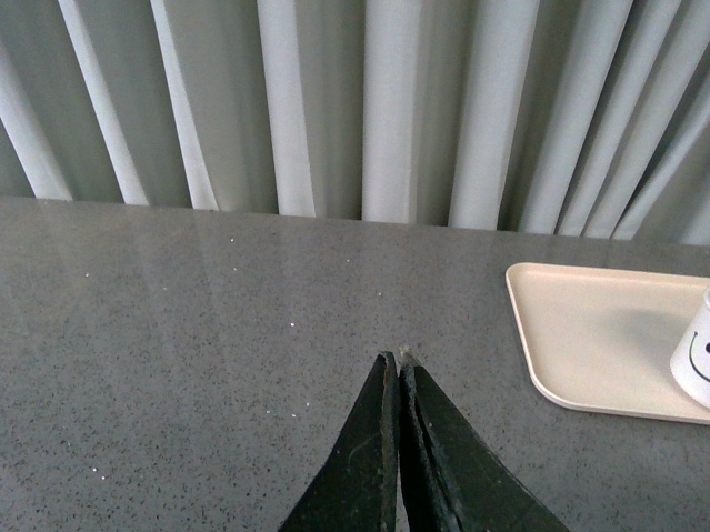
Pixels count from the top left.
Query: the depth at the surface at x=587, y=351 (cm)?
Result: The surface at x=587, y=351 sits about 44.0 cm away.
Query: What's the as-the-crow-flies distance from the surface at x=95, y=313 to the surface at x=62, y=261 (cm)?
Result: Just about 14.6 cm.
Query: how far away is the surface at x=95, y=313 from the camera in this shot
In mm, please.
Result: I'd estimate 483 mm.
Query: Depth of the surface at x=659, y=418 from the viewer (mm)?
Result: Looks like 365 mm.
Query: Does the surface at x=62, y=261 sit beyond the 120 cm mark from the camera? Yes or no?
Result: no
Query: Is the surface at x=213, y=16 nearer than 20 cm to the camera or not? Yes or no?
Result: no
